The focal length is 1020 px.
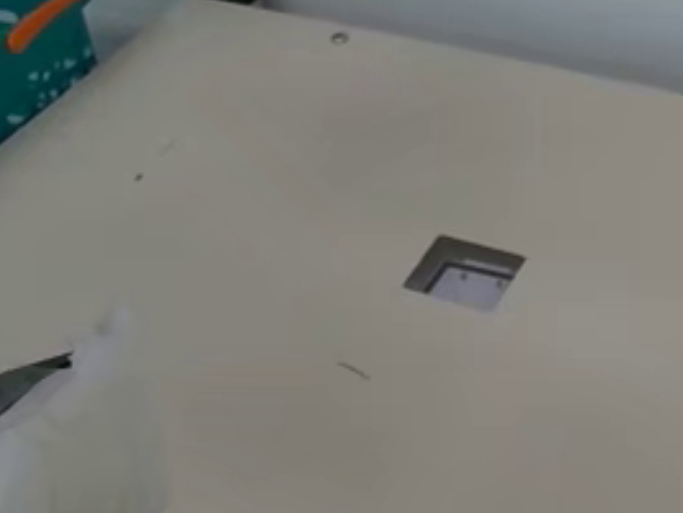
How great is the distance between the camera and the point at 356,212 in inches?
27.23

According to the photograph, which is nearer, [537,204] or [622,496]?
[622,496]

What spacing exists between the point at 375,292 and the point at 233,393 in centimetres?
10.7

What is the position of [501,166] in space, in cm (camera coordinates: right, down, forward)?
(11.0, -6.1, 69.7)

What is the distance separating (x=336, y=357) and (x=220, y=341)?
76mm

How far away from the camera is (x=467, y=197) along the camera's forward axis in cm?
68.1

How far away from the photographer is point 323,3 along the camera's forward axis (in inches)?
36.71

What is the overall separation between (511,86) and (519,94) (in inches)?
0.44

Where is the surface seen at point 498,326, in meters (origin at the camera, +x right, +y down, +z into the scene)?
(0.093, 0.041, 0.592)

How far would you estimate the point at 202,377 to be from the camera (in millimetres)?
611

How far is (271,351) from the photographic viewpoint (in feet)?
2.014

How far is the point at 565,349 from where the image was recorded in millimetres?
568

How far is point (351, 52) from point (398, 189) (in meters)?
0.180

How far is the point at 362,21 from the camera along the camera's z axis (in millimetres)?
918

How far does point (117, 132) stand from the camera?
2.665 feet

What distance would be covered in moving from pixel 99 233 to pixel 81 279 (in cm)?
4.3

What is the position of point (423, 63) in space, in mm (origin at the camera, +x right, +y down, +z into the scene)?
(66, -148, 808)

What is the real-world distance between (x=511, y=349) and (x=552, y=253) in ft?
0.268

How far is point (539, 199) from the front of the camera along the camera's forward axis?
0.665m
